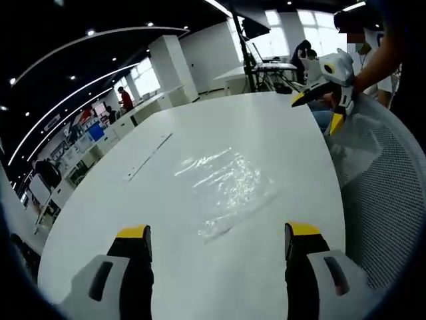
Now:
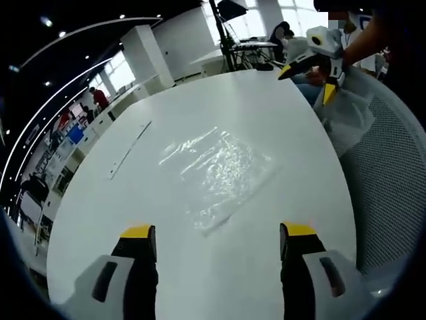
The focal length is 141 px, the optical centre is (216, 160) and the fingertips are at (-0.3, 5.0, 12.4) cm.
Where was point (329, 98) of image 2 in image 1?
[335, 128]
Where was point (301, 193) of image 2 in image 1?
[297, 215]
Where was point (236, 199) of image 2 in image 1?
[238, 214]
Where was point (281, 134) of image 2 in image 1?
[289, 160]
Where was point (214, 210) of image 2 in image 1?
[217, 222]
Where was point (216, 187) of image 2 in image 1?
[223, 202]
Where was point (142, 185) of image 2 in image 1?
[156, 192]
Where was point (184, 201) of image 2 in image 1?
[193, 211]
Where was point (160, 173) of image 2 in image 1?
[174, 184]
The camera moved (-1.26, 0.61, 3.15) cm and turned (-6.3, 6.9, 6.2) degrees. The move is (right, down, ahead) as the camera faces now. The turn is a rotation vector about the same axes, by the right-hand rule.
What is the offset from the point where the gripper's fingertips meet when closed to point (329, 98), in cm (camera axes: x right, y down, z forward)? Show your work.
Match in image 1: (335, 128)
Lens distortion: too large to triangulate
Depth ≈ 17.6 cm
Right of the camera ≈ 20.5 cm
Down from the camera ≈ -11.2 cm
Offset = (right, down, depth) − fingertips = (20.5, -11.2, 17.6) − (-0.3, 5.0, 12.4) = (20.8, -16.2, 5.2) cm
Is that point where the fingertips would close? no
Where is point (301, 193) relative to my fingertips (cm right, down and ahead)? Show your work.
Match in image 1: (297, 215)
Lens distortion: too large to triangulate
Depth ≈ 18.5 cm
Right of the camera ≈ 13.0 cm
Down from the camera ≈ 5.1 cm
Offset = (right, down, depth) − fingertips = (13.0, 5.1, 18.5) − (-0.3, 5.0, 12.4) = (13.3, 0.1, 6.1) cm
Is that point where the fingertips would close? no
